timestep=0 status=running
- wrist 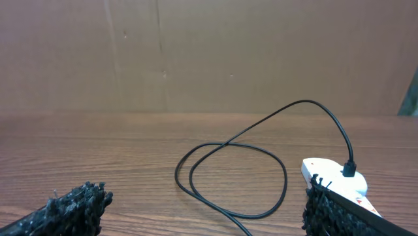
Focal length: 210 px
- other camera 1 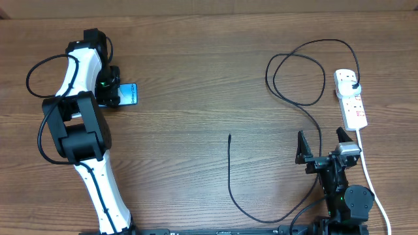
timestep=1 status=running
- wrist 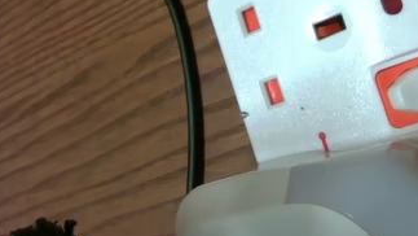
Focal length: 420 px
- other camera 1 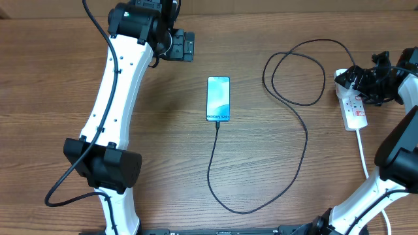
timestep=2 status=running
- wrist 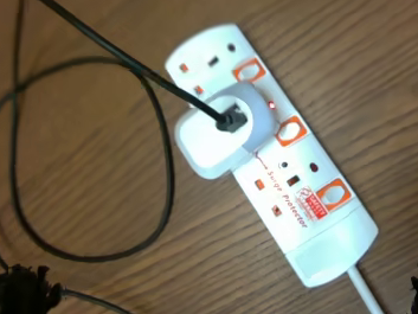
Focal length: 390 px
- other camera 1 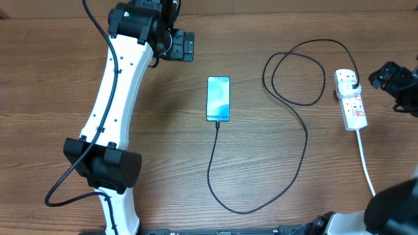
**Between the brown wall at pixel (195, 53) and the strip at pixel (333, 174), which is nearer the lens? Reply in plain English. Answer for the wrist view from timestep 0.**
The strip is nearer the lens.

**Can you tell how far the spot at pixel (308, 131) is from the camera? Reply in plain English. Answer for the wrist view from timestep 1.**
I'd say 11.4 cm.

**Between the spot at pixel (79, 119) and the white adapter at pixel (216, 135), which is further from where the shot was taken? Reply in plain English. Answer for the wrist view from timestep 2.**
I think the spot at pixel (79, 119).

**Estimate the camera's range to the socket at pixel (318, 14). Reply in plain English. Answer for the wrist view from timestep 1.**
About 10.9 cm from the camera.

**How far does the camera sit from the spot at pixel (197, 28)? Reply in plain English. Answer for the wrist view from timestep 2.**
Estimated at 32.7 cm.

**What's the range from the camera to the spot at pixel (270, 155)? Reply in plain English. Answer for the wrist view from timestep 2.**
It's about 27.6 cm away.

